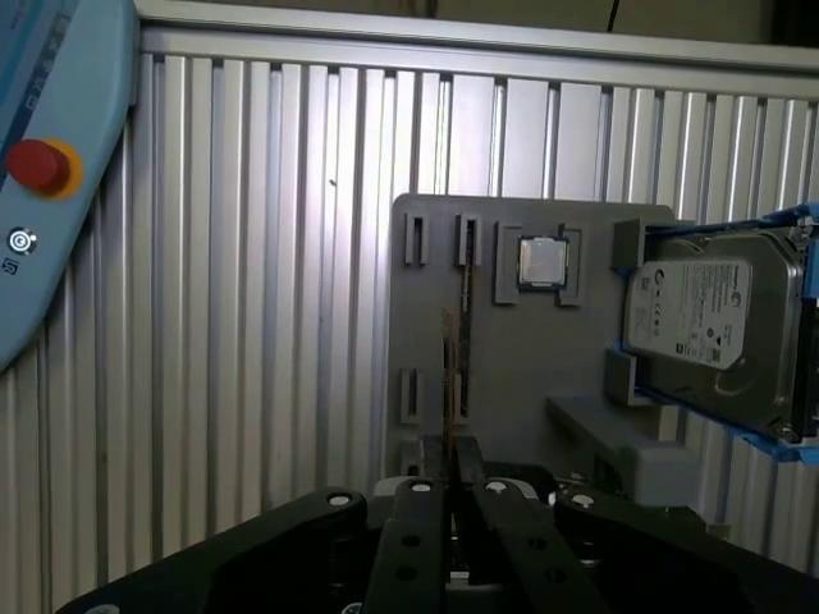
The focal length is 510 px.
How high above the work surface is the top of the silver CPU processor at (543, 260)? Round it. About 2 cm
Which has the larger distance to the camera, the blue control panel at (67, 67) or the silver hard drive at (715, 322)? The blue control panel
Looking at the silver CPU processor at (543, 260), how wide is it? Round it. About 3 cm
